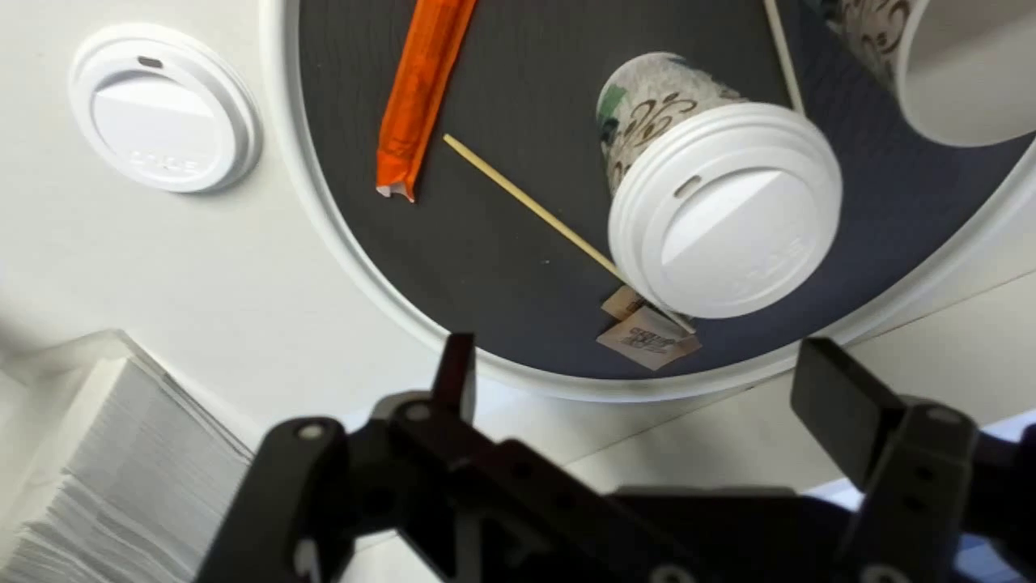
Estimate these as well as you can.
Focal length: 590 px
Operator: So how far is the bent white plastic lid at pixel [728, 195] from the thin pale wooden stick at pixel [458, 146] in millimeters? A rough figure will do.
Robot: 159 mm
Operator: To grasp the bent white plastic lid at pixel [728, 195], what opening width is needed in millimeters? A rough figure will do.
Robot: 89 mm
Operator: Which one is more in the foreground, the bent white plastic lid at pixel [728, 195] or the thin pale wooden stick at pixel [458, 146]?
Robot: the bent white plastic lid
